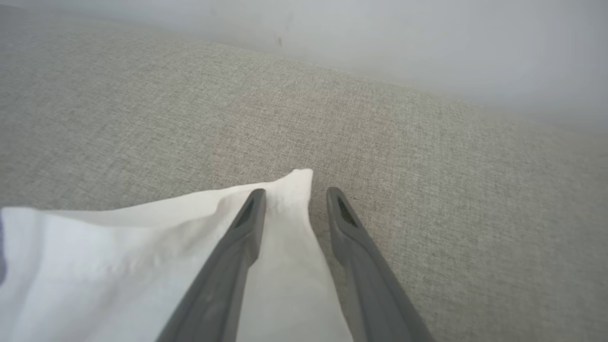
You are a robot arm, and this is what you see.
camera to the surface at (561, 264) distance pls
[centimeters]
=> 9.7 cm
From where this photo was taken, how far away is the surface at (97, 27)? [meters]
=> 0.188 m
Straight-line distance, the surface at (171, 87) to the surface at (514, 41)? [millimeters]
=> 297 mm
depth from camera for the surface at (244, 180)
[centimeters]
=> 11.6 cm
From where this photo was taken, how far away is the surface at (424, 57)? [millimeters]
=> 251 mm
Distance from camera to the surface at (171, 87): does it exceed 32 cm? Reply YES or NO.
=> NO
